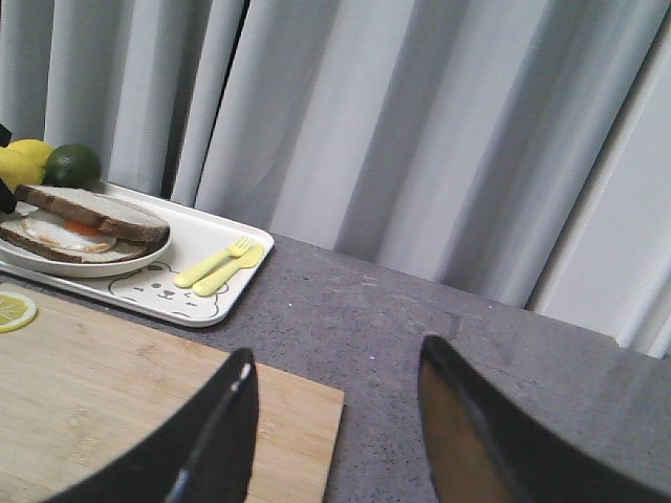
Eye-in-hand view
pixel (354, 286) distance to camera:
27 inches
pixel (25, 298) depth (from camera):
18 inches
pixel (25, 298) to pixel (421, 269) straight line:
21 inches
closer to viewer pixel (216, 254) vs pixel (583, 444):
Pixel (583, 444)
direct distance pixel (216, 254)–pixel (583, 444):
18 inches
pixel (167, 203) camera depth:
29 inches
